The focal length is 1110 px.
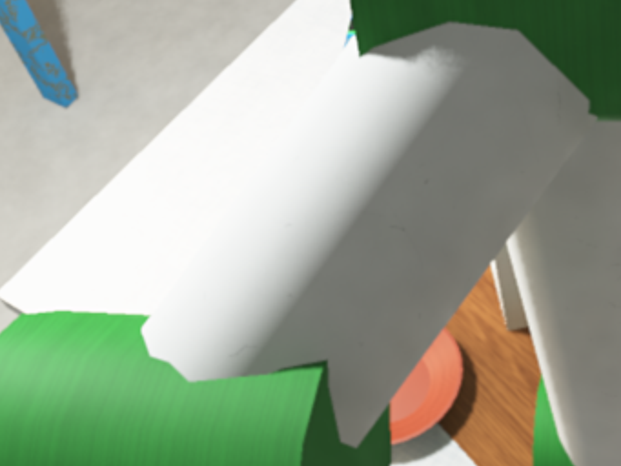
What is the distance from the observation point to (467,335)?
39.62 inches

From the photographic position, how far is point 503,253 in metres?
0.91

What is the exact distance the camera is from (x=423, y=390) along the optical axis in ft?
3.21

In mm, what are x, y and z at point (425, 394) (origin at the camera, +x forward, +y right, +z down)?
(975, 101, 142)

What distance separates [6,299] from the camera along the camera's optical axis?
117.7 centimetres

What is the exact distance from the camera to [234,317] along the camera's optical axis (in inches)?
12.89

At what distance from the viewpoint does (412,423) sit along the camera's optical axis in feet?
3.12

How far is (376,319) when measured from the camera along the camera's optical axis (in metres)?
0.33

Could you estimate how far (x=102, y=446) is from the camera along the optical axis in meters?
0.33

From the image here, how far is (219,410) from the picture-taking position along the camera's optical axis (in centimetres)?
32.0
